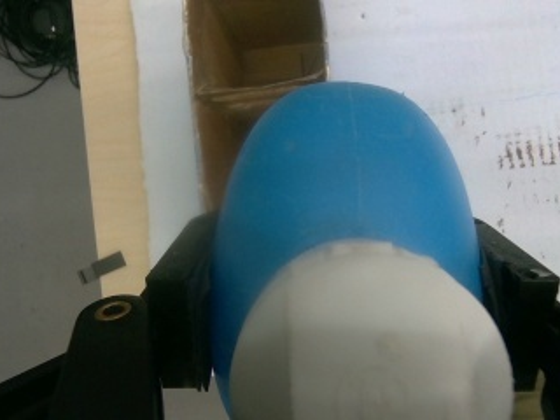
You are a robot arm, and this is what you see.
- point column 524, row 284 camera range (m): 0.070
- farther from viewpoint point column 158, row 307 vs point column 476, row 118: point column 476, row 118
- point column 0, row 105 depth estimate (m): 1.255
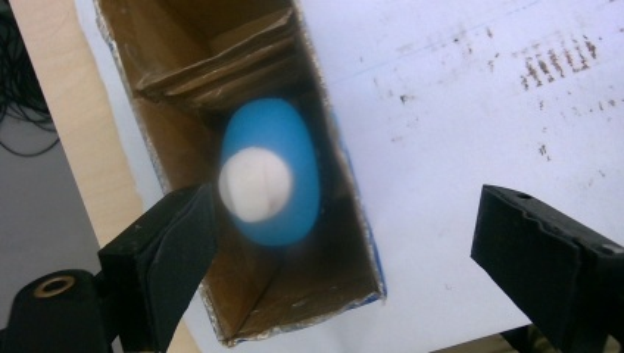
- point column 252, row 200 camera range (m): 0.134
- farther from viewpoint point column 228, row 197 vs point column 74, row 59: point column 74, row 59
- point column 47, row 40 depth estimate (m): 0.381
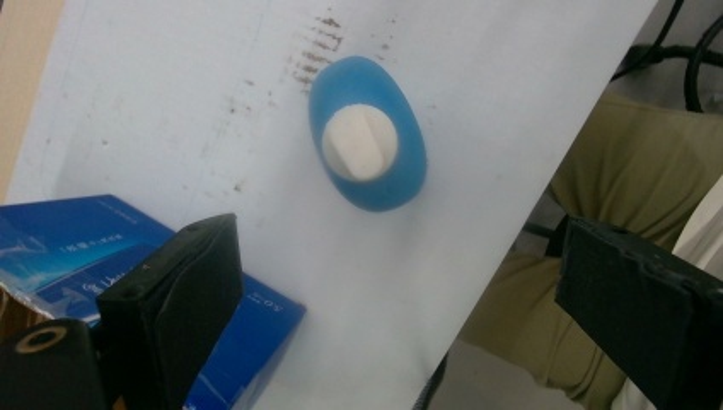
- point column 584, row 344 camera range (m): 0.443
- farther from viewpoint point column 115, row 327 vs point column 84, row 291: point column 84, row 291
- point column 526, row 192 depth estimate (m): 0.331
